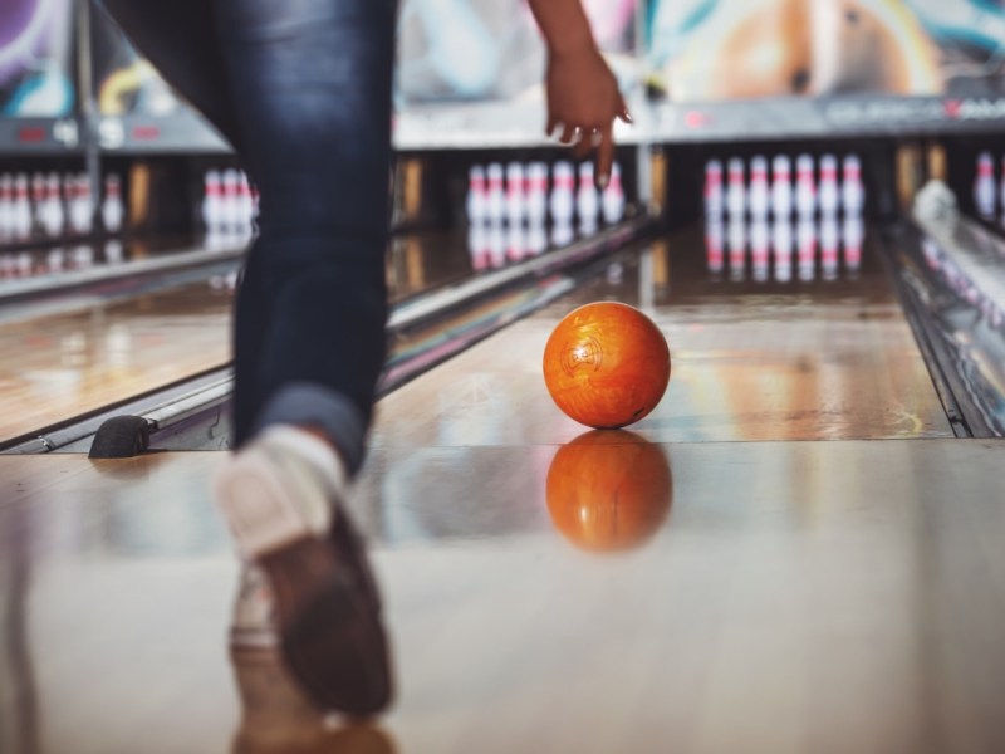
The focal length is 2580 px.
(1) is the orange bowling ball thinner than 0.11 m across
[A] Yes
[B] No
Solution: [B] No
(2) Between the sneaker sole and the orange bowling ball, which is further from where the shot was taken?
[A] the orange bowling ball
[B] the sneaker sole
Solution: [A] the orange bowling ball
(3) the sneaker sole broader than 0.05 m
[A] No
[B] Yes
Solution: [B] Yes
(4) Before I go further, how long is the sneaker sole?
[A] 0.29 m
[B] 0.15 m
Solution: [A] 0.29 m
